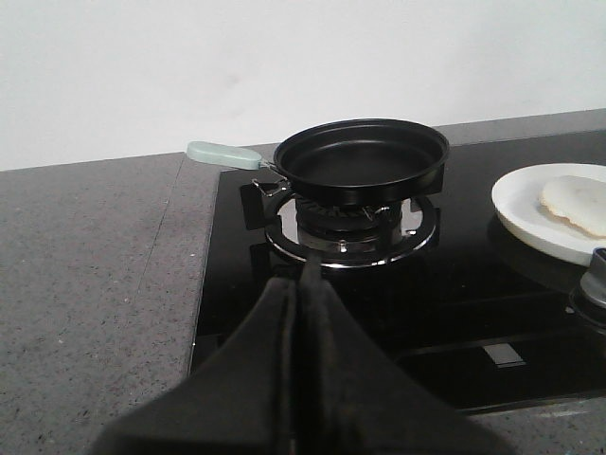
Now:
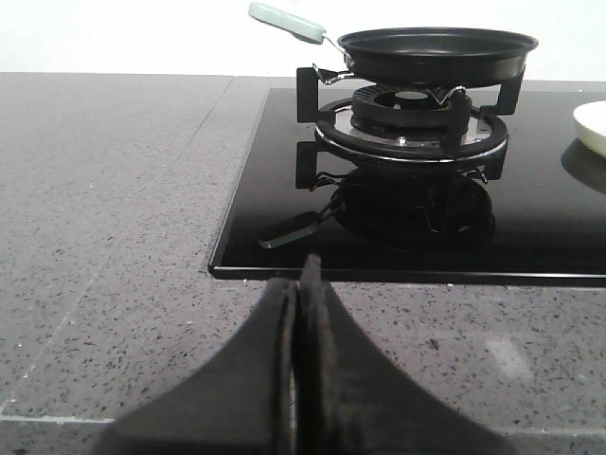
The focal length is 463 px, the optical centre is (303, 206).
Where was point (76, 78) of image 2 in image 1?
[27, 176]
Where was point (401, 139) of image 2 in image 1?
[342, 244]
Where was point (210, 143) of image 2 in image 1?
[168, 260]
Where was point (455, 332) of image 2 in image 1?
out of view
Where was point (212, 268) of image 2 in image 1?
hidden
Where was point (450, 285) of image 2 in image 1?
hidden
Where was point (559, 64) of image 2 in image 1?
[485, 108]
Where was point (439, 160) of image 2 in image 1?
[377, 263]
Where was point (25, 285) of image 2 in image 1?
out of view
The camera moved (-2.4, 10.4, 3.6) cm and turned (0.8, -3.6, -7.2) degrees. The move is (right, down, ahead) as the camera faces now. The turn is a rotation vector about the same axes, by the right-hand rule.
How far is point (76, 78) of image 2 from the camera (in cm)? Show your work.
In image 1: (27, 176)
Lens distortion: small
Corrected for the turn = (27, 176) rotated by (-0.8, 3.6, 7.2) degrees = (71, 152)
Parallax in y = 152 - 78 = 74 px
Pixels from centre = 152 - 206 = -54 px
Depth = (focal length × move down - pixels from centre × move ahead) / parallax = (463 × 10.4 - (-54) × 3.6) / 74 = (4815.2 - (-194.4)) / 74 = 5009.6 / 74 = 67.7 cm
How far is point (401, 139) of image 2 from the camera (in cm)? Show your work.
In image 1: (342, 244)
Lens distortion: small
Corrected for the turn = (342, 244) rotated by (-0.8, 3.6, 7.2) degrees = (366, 257)
Parallax in y = 257 - 139 = 118 px
Pixels from centre = 257 - 206 = 51 px
Depth = (focal length × move down - pixels from centre × move ahead) / parallax = (463 × 10.4 - 51 × 3.6) / 118 = (4815.2 - 183.6) / 118 = 4631.6 / 118 = 39.3 cm
